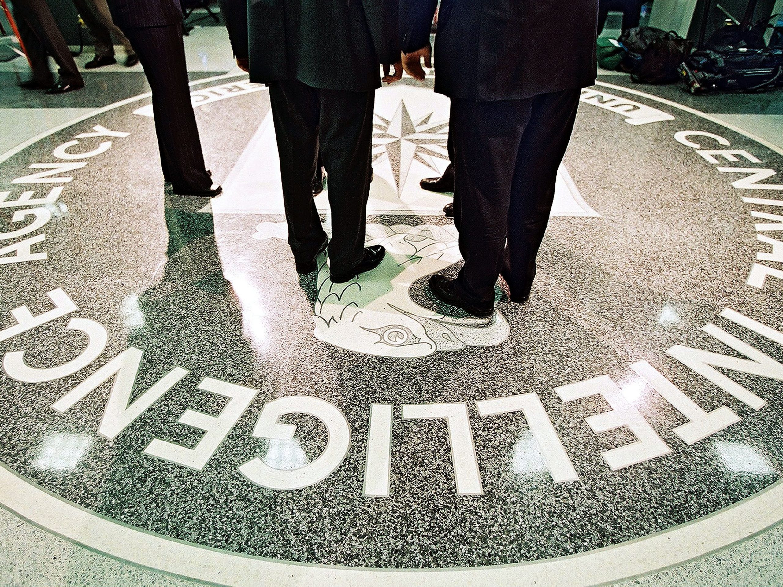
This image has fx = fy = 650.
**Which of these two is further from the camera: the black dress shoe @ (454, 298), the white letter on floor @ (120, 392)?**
the black dress shoe

